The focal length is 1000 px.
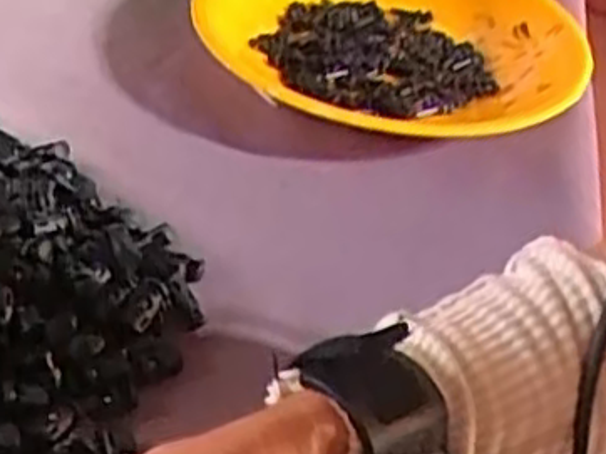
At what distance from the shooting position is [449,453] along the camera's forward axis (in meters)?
0.311

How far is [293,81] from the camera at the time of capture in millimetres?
644

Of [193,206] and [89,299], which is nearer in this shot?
[89,299]

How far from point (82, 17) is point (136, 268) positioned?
28.7 centimetres

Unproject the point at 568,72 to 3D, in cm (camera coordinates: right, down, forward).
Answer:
(15.9, -9.4, 64.2)

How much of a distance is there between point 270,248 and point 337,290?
0.133ft

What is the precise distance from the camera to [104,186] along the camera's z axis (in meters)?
0.526

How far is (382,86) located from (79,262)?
272 mm

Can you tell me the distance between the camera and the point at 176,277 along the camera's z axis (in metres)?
0.479

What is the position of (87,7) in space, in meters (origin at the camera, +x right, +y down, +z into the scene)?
(-0.151, -0.154, 0.694)

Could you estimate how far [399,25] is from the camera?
2.360ft

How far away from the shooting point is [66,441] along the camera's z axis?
39.3 centimetres

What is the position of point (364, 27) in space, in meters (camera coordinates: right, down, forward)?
(0.041, -0.138, 0.709)

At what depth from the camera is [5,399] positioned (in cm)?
39.6

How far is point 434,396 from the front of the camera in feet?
1.017

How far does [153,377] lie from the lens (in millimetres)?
442

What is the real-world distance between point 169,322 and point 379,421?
7.36 inches

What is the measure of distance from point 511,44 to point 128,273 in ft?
1.187
